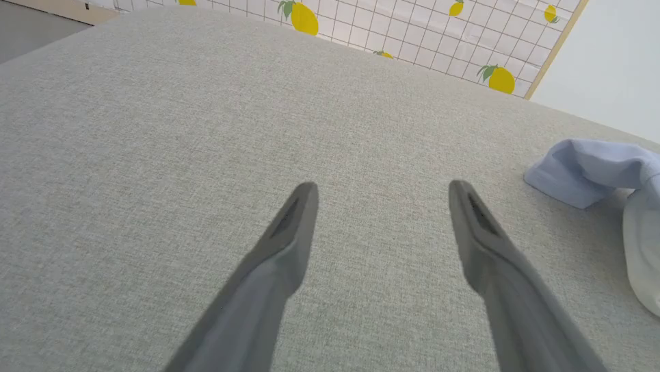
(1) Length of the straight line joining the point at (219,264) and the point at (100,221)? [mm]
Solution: 71
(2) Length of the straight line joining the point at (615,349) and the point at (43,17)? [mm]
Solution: 1518
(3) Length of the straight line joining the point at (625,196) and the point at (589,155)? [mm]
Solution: 109
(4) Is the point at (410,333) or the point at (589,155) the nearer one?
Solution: point at (410,333)
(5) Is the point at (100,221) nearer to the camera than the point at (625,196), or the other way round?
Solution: point at (100,221)
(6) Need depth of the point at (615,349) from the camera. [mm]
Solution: 181
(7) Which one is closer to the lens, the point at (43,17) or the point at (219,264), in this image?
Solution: point at (219,264)
